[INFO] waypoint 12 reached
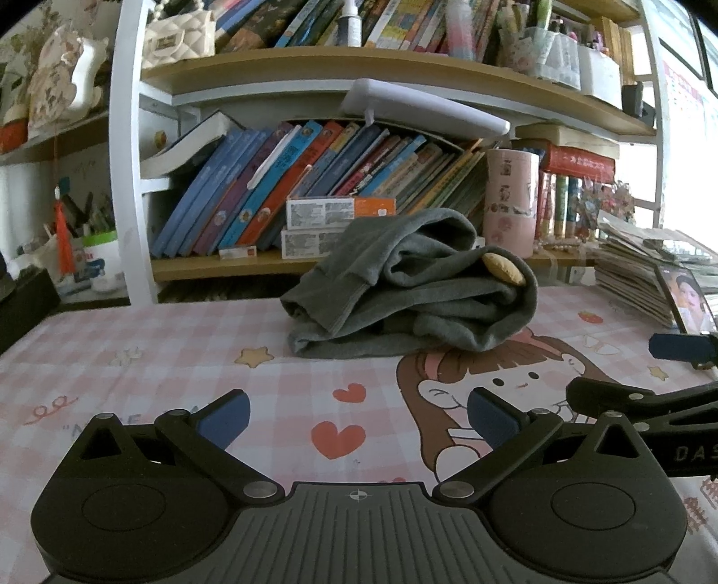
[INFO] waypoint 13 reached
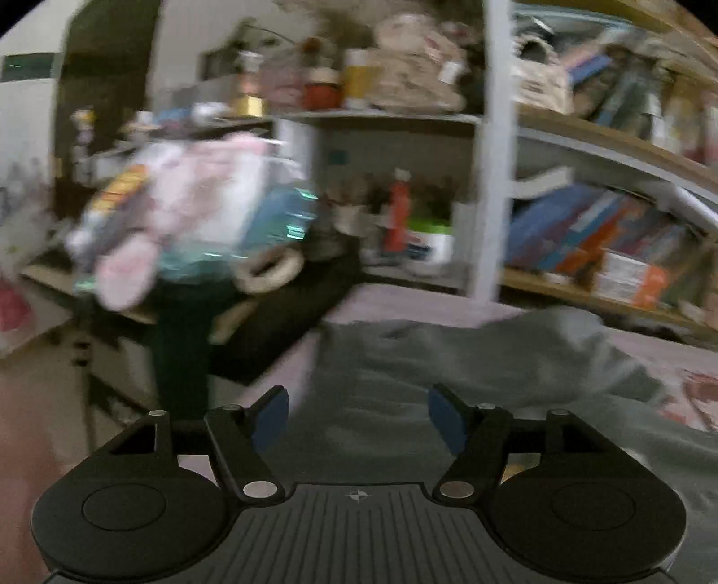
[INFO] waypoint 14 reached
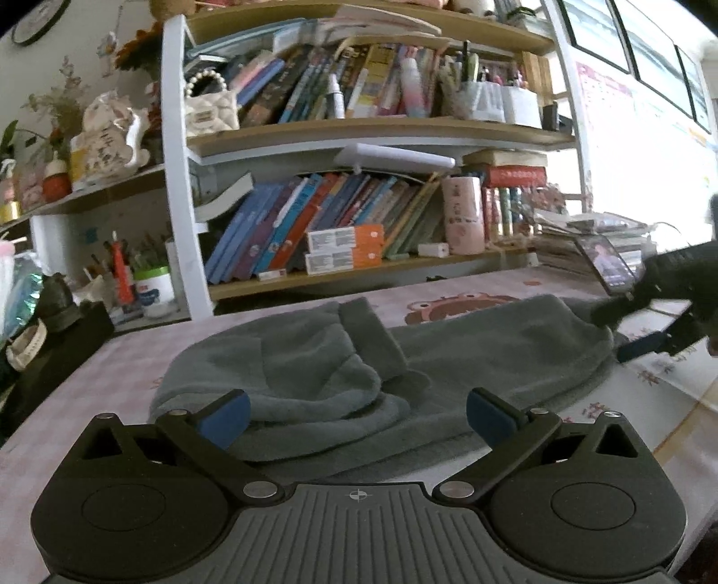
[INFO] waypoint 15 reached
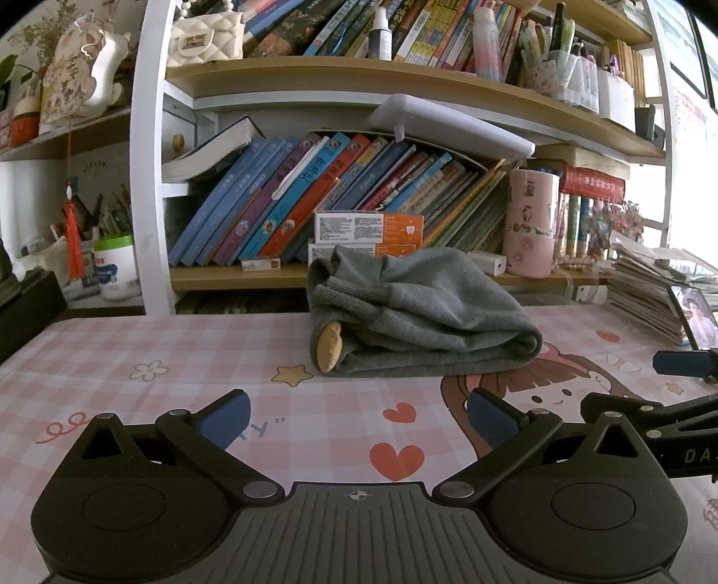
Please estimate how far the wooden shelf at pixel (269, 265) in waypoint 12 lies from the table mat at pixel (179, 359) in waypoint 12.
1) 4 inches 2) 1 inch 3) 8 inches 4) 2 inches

3

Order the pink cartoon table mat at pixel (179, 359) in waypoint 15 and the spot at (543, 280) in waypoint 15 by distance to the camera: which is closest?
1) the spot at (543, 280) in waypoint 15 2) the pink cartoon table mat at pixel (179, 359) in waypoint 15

2

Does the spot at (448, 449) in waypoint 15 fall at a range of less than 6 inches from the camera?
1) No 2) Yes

1

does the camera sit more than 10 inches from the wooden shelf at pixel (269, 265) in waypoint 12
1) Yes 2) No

1

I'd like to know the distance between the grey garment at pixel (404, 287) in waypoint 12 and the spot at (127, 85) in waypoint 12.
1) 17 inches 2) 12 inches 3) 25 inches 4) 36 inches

1

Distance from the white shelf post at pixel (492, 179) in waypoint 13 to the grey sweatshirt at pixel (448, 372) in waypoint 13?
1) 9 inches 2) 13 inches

2

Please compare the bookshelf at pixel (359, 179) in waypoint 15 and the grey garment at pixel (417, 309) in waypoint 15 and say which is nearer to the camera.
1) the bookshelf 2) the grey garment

2

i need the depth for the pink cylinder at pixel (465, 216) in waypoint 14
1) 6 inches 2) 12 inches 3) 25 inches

3

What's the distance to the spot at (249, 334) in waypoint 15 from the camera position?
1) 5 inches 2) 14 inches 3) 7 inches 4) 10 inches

2

